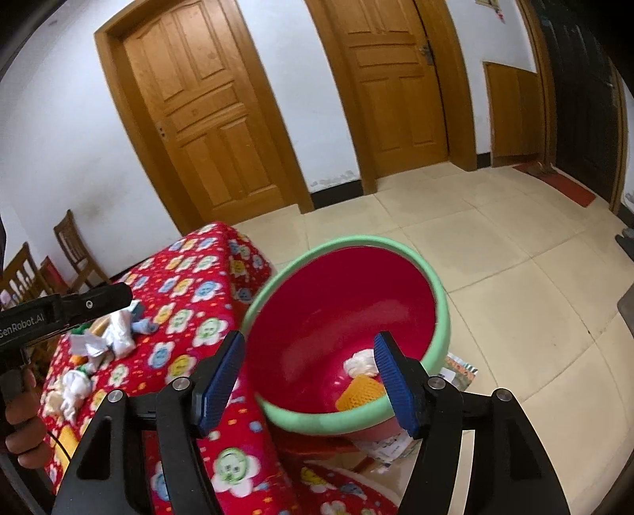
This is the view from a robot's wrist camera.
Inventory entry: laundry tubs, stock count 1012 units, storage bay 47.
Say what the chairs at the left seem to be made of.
The chairs seem to be made of wood.

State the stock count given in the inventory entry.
1012 units

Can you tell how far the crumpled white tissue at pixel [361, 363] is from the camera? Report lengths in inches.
16.2 inches

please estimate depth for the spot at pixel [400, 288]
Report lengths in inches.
12.4 inches

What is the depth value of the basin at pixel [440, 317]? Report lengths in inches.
7.7 inches

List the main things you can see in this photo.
There is a large round tub, a flowery red cloth with crumpled items on it, wooden chairs, several doors and a black gripper.

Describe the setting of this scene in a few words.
An indoor room with a tiled floor

